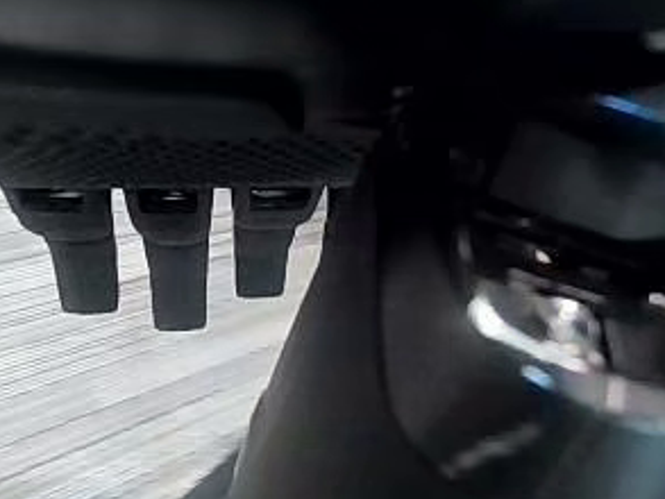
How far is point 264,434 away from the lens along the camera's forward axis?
0.078 meters

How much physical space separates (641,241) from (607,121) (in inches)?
0.44

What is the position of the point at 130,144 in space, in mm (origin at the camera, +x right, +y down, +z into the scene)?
(-25, -13, 81)

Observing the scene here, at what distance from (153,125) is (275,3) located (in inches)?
0.74

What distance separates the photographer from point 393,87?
0.060m

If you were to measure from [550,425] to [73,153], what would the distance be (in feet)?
0.202

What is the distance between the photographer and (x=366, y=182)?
0.067 meters

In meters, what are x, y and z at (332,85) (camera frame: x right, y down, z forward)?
(0.000, -0.014, 0.059)

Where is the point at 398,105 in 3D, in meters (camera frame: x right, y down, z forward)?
(0.006, -0.013, 0.065)

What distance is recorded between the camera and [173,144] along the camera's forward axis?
0.083 metres

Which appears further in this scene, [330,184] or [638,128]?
[330,184]

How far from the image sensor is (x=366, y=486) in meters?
0.063

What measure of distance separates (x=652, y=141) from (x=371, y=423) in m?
0.033

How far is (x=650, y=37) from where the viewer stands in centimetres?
5.8

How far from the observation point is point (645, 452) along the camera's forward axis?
0.181 ft

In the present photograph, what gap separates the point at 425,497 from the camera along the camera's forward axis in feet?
0.196

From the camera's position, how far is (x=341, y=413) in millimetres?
64

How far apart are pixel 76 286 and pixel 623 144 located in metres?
0.120

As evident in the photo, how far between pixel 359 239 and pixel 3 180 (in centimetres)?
5.7

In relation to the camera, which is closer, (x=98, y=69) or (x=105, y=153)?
(x=98, y=69)

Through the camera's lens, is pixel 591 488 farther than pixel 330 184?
No
